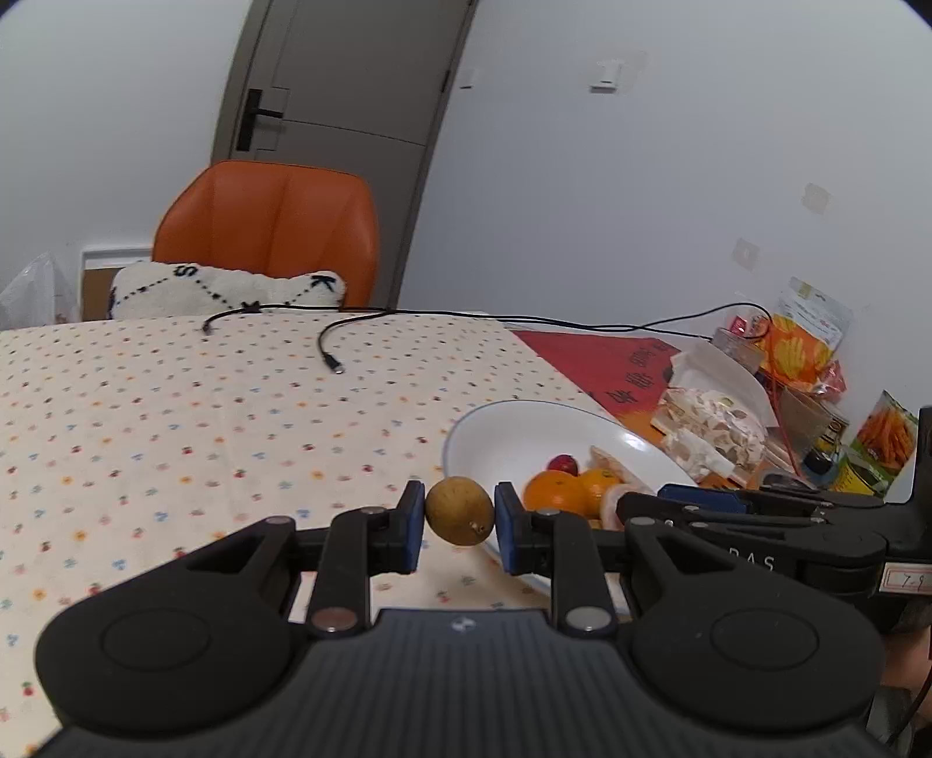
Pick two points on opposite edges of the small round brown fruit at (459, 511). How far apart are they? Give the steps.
Actual span ≈ 2.3 cm
Edge pixels: (459, 477), (459, 546)
Span in the image = 546 - 477 = 69 px
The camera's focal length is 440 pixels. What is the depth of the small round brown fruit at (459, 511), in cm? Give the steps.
Depth = focal length · actual span / span in the image = 440 · 2.3 / 69 = 14.7 cm
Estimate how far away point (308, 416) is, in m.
0.32
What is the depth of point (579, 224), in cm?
106.2
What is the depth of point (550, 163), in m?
1.12
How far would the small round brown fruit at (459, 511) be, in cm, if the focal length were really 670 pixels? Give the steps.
Depth = focal length · actual span / span in the image = 670 · 2.3 / 69 = 22.3 cm
